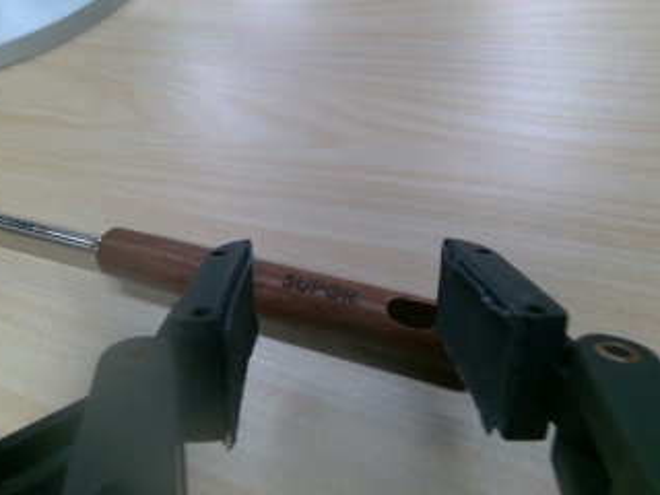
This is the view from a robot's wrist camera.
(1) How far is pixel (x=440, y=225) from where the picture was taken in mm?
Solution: 159 millimetres
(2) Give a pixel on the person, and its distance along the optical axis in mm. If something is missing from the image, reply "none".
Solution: none
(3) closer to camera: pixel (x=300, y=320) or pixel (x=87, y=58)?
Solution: pixel (x=300, y=320)
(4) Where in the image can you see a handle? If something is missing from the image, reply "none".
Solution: (x=324, y=295)
